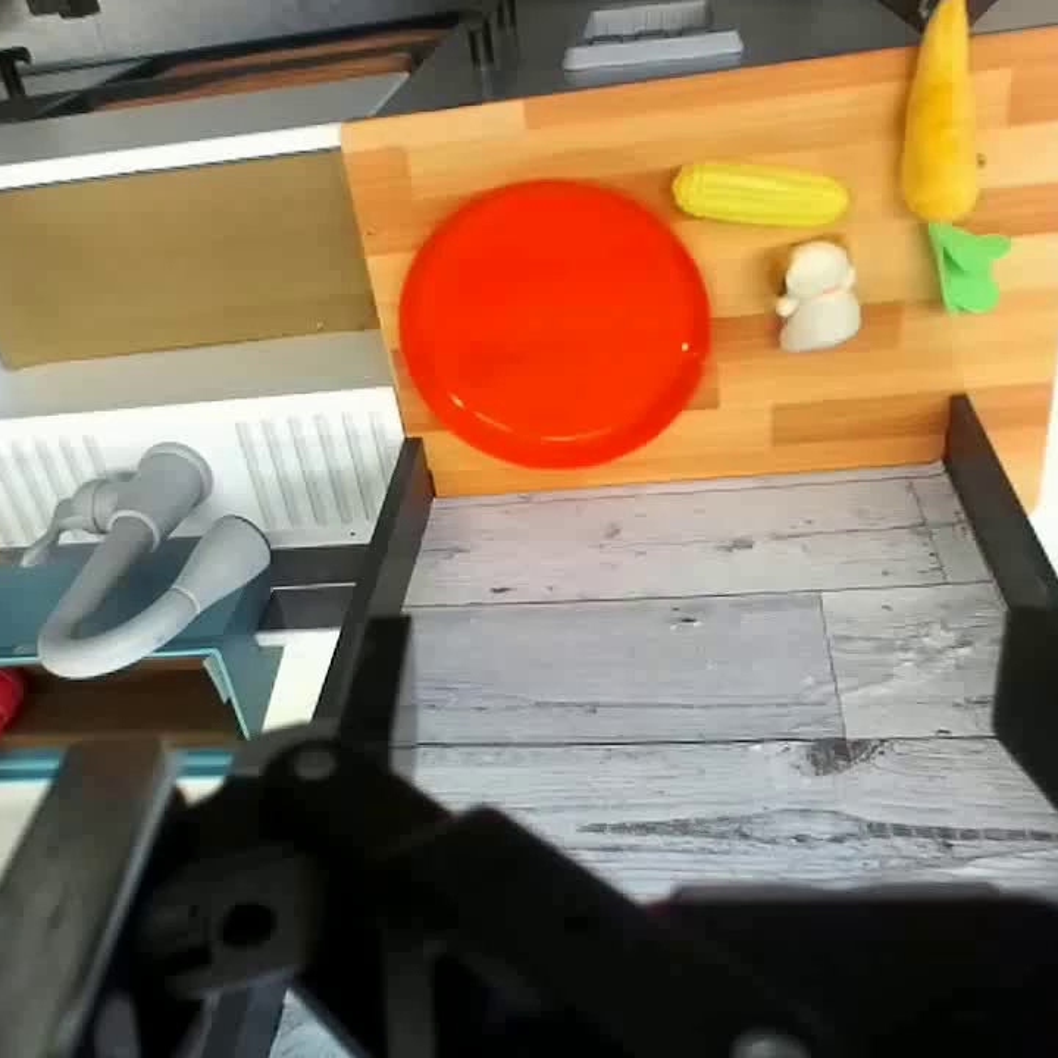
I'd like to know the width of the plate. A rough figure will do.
7 inches.
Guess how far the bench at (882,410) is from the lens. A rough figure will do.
26 inches.
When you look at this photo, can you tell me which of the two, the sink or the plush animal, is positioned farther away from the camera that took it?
The sink.
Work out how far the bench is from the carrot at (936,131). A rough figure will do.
7 inches.
